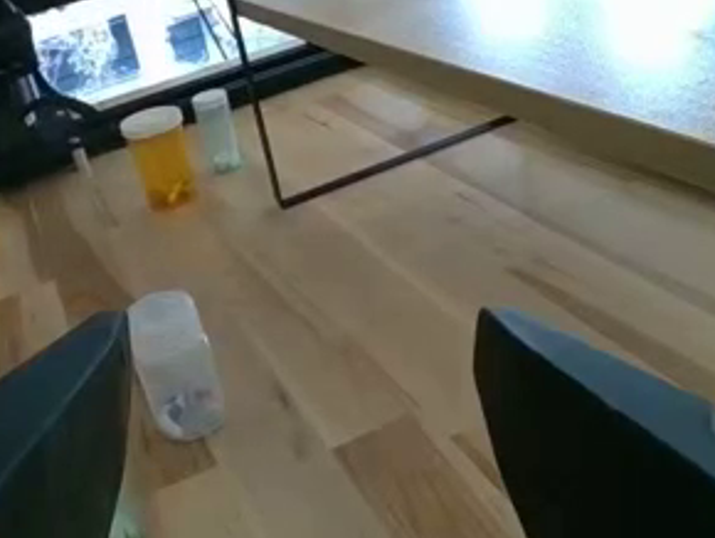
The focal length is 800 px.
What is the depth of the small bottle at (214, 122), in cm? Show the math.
Real size ≈ 6.5 cm
Opposite edges: (207, 90), (226, 172)
Size in pixels = √((226 - 207)² + (172 - 90)²) = 84 px
Depth = focal length · real size / size in pixels = 800 · 6.5 / 84 = 61.9 cm
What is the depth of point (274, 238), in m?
0.51
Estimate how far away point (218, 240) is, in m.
0.53
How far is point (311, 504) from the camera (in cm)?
30.5
